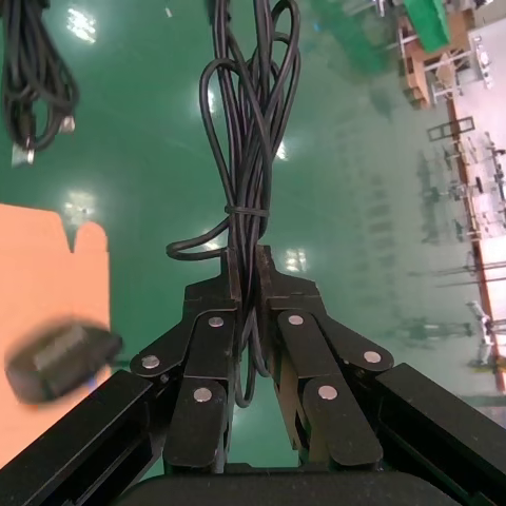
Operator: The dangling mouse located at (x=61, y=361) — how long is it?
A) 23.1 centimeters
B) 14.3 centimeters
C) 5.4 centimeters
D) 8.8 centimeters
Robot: B
